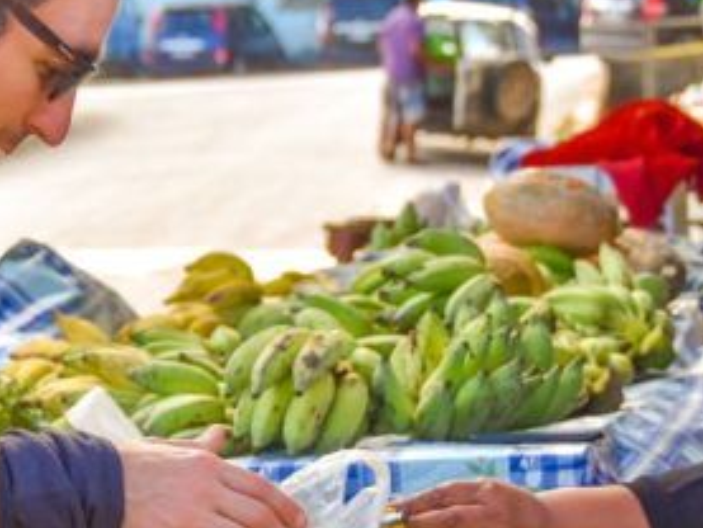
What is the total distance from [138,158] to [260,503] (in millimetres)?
23550

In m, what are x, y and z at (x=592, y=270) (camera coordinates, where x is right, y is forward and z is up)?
(0.76, 7.28, -0.02)

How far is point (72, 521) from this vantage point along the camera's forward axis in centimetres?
259

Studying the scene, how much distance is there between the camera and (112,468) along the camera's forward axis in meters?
2.63

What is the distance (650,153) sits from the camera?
9.60 metres

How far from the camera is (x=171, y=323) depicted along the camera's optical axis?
6.44m

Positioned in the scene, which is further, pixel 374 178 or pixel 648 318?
pixel 374 178

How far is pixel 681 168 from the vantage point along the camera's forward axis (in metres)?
9.46

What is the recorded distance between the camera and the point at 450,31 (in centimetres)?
2769

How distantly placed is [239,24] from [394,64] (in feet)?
78.1

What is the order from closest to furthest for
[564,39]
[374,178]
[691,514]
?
[691,514]
[374,178]
[564,39]

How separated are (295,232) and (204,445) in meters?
15.2

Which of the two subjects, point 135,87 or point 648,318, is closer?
point 648,318

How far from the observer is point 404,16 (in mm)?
25554

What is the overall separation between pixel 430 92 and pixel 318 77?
16.7 meters

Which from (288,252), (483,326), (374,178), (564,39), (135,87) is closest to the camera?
(483,326)

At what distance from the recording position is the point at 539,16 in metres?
52.9

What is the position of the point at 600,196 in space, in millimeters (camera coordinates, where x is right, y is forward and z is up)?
(848, 7924, 230)

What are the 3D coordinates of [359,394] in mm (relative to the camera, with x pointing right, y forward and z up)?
(17, 5175, -294)

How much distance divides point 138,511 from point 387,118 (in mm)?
23125

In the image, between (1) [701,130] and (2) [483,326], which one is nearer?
(2) [483,326]

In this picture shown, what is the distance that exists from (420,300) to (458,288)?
263 mm

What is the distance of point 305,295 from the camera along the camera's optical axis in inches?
255
